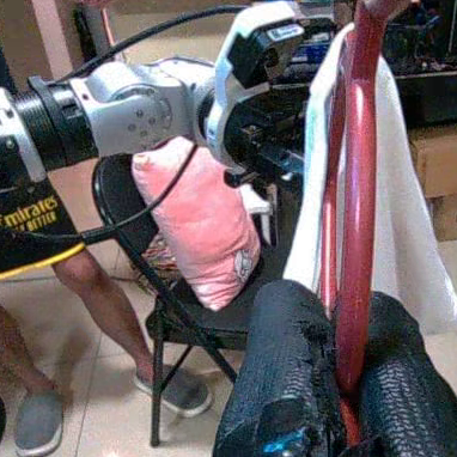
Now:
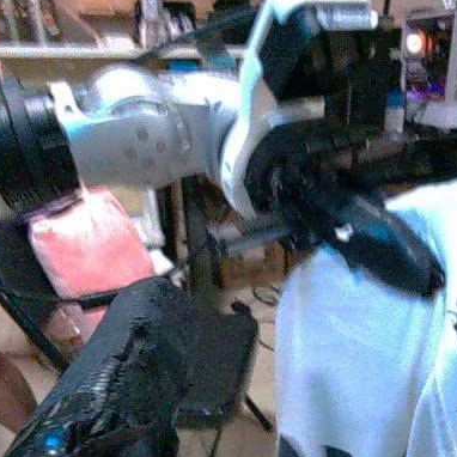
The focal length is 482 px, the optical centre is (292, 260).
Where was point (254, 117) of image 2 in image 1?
moved
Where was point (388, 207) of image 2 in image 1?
moved
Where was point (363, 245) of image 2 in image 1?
moved
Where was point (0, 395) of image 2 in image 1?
[108, 311]
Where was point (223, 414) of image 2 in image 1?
hidden
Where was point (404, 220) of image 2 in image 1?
moved
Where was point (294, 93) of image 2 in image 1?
moved
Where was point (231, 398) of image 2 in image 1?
hidden
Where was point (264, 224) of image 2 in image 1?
moved
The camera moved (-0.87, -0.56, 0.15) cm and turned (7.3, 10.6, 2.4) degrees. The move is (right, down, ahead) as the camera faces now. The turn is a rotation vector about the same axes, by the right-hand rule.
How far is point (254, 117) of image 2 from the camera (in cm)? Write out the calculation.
Same point in image 1: it moved, so can't triangulate
Depth ≈ 22.4 cm
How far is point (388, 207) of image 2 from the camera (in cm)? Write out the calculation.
Same point in image 1: it moved, so can't triangulate
Depth ≈ 19.2 cm
